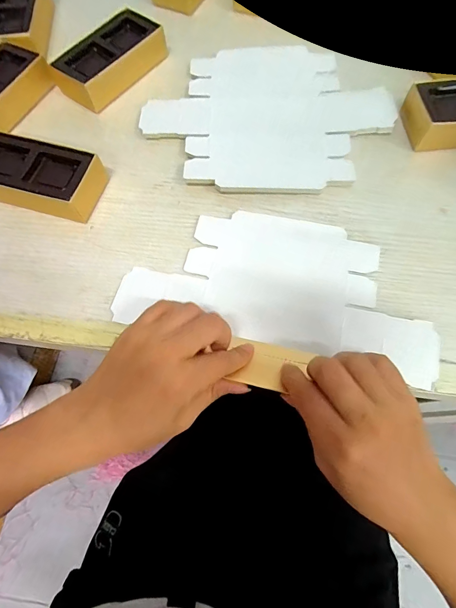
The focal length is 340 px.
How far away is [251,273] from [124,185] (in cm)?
15.2

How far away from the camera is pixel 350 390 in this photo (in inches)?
7.58

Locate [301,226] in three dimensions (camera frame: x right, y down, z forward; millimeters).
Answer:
(65, -68, 295)

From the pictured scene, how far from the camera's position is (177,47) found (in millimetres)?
389

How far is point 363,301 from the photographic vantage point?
271mm

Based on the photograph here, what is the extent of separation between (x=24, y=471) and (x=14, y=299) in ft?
0.457

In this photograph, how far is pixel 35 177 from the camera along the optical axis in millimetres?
295

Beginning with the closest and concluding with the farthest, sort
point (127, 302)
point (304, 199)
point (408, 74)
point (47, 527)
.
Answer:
point (127, 302) < point (304, 199) < point (408, 74) < point (47, 527)

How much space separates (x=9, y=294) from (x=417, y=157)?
39.1 centimetres

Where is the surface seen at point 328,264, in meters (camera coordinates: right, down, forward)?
(0.085, -0.033, 0.283)

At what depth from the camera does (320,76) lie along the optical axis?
35.7 centimetres

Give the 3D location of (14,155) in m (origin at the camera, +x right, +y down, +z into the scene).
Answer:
(-0.188, -0.130, 0.296)

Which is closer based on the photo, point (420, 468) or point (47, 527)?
point (420, 468)

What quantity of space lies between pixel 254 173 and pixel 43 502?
3.165 ft

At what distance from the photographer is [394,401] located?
197 mm

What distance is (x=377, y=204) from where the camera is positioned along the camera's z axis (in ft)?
1.008

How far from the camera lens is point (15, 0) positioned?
39.1 centimetres

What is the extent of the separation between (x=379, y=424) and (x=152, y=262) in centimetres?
20.9

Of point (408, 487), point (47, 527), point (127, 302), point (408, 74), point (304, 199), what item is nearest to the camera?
point (408, 487)

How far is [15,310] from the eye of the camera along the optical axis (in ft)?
0.912

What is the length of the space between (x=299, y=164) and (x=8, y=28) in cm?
36.5

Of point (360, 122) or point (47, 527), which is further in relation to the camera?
point (47, 527)
